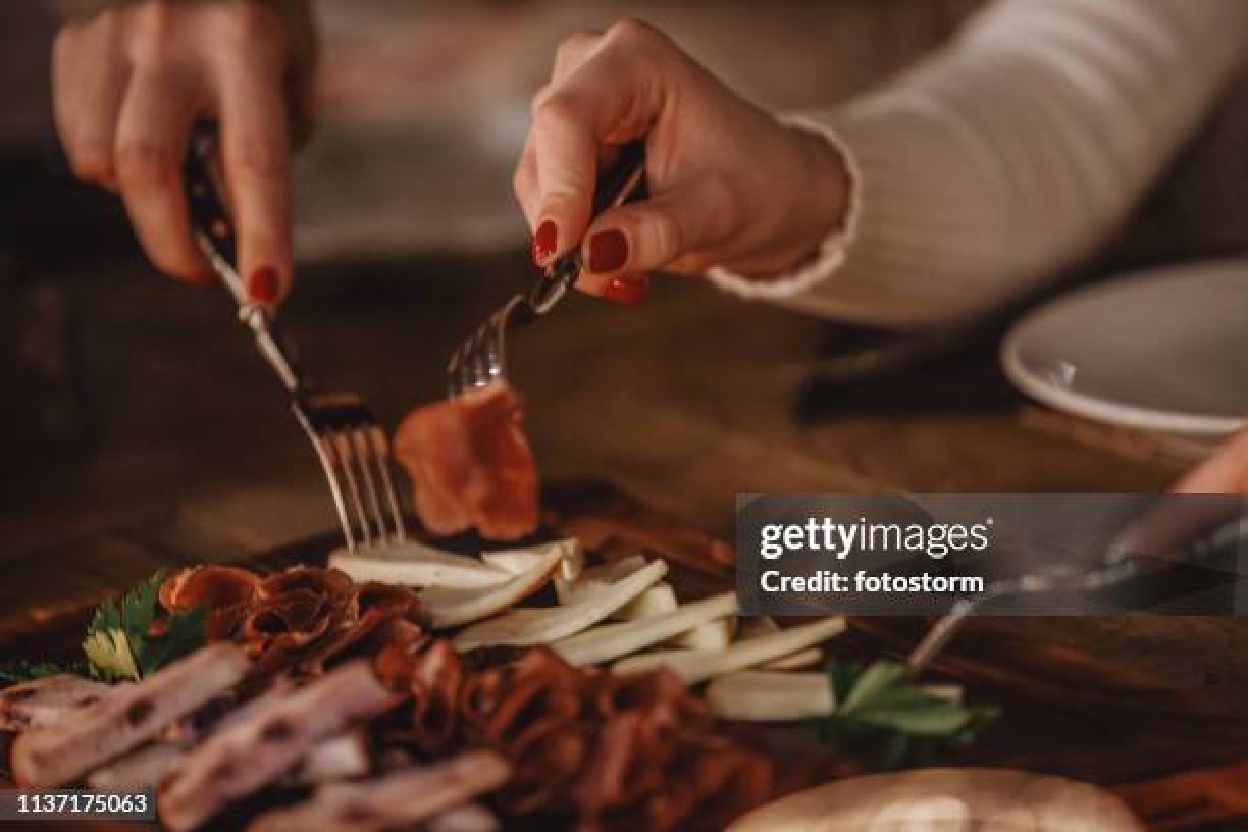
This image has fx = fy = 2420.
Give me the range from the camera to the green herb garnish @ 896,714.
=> It's 0.729 m away.
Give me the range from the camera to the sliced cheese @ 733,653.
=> It's 0.766 m away.
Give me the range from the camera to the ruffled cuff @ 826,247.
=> It's 1.033 m away.
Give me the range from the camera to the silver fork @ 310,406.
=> It's 0.912 m away.
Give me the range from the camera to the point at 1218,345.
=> It's 1.005 m away.
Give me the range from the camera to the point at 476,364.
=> It's 0.853 m away.
